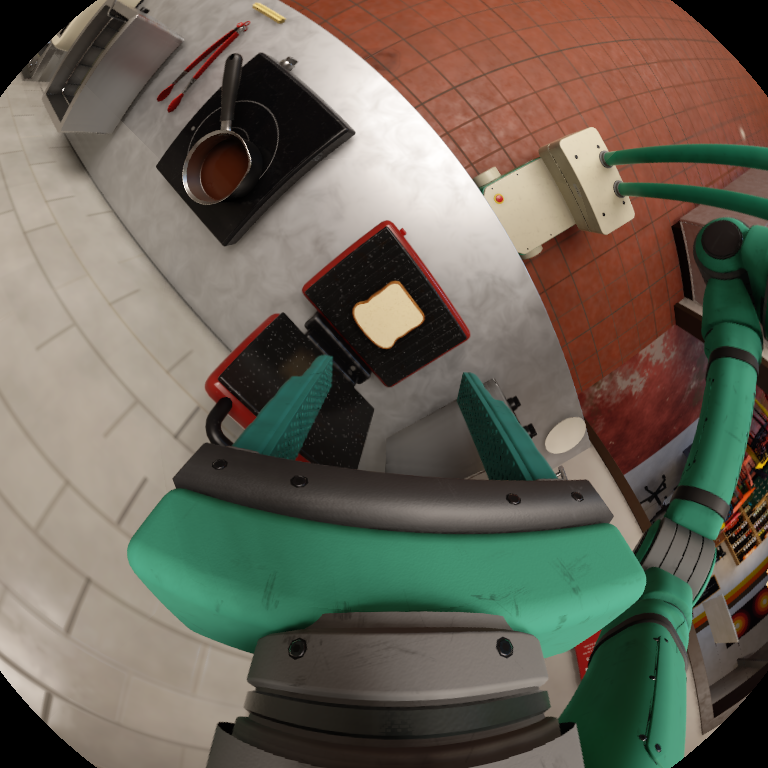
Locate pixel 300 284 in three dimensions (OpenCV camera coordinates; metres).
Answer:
(-0.178, -0.212, 0.575)

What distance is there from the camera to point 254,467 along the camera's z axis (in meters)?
0.072

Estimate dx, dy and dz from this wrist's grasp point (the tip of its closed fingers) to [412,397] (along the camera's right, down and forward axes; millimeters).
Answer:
(62, 37, 513)

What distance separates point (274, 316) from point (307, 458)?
0.859 ft

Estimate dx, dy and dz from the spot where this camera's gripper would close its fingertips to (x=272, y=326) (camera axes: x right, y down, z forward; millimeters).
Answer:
(-200, -95, 255)

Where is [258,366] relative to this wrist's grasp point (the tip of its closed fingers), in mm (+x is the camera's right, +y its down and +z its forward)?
(-198, -23, 198)

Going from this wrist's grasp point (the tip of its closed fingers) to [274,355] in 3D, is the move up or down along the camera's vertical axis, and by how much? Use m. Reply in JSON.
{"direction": "up", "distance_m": 0.042}

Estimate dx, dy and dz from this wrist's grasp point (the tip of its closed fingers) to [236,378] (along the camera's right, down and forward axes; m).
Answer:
(-0.214, -0.004, 0.157)

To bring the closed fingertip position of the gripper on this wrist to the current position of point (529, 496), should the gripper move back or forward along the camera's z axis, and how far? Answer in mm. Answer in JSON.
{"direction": "back", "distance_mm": 136}

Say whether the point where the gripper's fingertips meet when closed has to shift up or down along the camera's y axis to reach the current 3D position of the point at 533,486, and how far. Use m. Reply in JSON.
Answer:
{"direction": "down", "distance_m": 0.035}

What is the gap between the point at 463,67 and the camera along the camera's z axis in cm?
76.4

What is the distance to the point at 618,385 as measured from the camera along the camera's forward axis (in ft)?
5.594

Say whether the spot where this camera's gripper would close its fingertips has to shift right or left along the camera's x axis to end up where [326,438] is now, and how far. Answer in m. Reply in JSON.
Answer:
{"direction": "left", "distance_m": 0.103}

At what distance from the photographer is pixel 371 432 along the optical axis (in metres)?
0.787

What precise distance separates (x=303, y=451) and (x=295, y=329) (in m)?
0.227

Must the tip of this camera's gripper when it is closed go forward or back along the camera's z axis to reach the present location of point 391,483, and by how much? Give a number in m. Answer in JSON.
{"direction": "back", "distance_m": 0.134}

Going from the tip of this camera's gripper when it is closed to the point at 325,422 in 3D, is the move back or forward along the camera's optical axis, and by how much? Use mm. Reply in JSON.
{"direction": "forward", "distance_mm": 267}

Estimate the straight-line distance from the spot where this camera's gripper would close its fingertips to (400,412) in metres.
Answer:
0.546

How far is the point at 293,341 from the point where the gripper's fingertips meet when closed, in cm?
33.8

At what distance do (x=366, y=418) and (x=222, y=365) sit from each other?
0.298m
